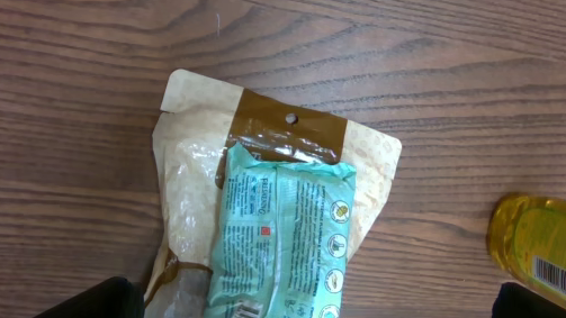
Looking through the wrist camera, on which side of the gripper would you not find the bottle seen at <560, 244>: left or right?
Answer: left
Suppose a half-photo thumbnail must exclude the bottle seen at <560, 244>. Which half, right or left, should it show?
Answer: left
